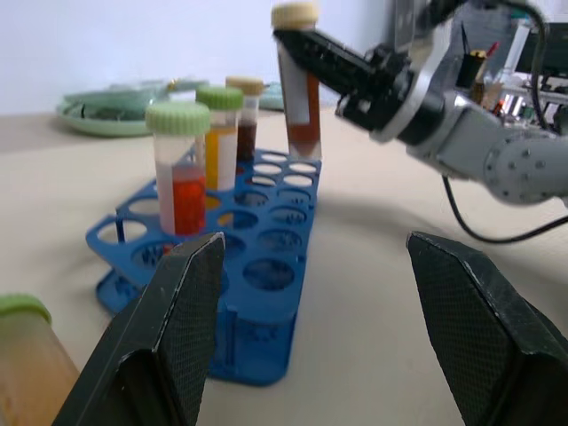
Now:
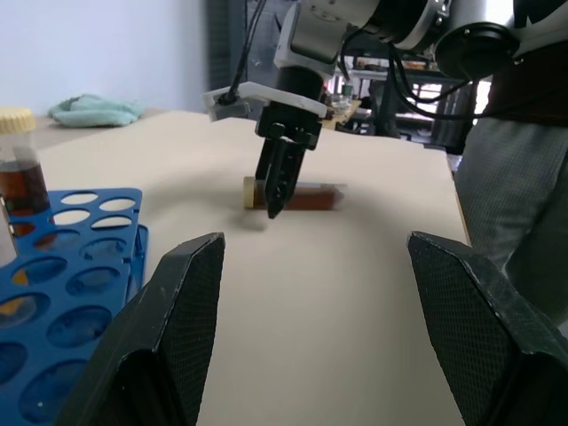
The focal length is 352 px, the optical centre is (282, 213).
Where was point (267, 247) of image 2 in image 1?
hidden
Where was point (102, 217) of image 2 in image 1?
[290, 174]
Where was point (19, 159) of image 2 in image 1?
[242, 118]
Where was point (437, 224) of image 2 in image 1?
out of view
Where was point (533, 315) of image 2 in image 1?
on the gripper
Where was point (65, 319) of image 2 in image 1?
[266, 233]
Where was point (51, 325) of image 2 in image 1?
[258, 233]
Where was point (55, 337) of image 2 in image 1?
[260, 242]
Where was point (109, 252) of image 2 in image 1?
[296, 199]
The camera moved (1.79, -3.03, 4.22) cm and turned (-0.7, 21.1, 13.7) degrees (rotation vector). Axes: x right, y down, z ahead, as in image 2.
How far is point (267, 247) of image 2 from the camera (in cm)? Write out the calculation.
Match in image 1: hidden, so can't triangulate
Depth by eye ≈ 31.3 cm
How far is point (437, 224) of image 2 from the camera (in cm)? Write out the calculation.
Match in image 1: out of view, so can't triangulate
Depth by eye ≈ 36.9 cm
